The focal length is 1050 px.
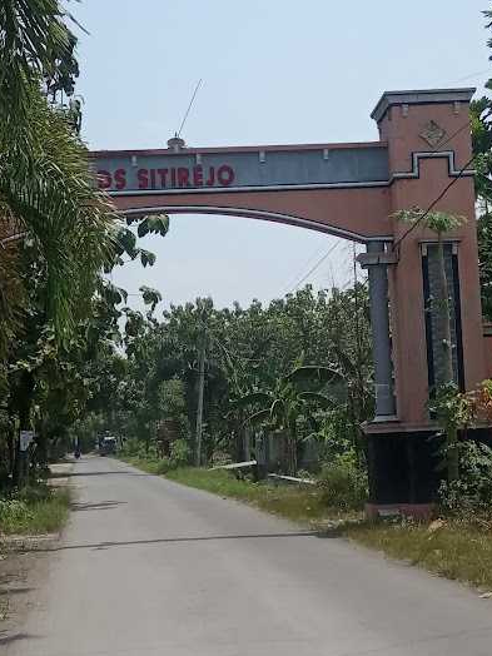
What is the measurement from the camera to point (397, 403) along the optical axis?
19239 mm

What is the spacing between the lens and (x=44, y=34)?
30.9ft

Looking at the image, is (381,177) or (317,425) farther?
(317,425)

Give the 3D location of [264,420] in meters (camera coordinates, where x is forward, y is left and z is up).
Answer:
(35.51, -0.64, -3.13)

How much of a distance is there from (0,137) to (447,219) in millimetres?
9903

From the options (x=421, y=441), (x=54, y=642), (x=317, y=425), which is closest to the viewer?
(x=54, y=642)

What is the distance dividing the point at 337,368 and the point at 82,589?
18.8 meters

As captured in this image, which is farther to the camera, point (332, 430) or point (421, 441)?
point (332, 430)

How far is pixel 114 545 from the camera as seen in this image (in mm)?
18144

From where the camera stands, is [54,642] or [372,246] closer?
[54,642]

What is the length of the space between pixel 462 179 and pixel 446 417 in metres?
4.68

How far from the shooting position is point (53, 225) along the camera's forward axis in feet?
37.9

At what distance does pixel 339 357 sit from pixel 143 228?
5.53m

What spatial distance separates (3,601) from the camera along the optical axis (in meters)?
12.2

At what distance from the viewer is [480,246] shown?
26201 millimetres

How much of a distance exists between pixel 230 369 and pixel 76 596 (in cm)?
3847

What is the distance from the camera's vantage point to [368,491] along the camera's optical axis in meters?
20.4

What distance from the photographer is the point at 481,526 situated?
49.7ft

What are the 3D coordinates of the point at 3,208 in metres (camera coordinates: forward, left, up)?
(11.32, 2.62, 1.29)

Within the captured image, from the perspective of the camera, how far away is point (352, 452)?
25244mm

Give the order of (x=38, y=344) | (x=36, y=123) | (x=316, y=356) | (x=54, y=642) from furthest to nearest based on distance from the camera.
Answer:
1. (x=316, y=356)
2. (x=38, y=344)
3. (x=36, y=123)
4. (x=54, y=642)

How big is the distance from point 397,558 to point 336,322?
1182 centimetres

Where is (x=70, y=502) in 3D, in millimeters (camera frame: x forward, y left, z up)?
(31610, 5313, -5294)
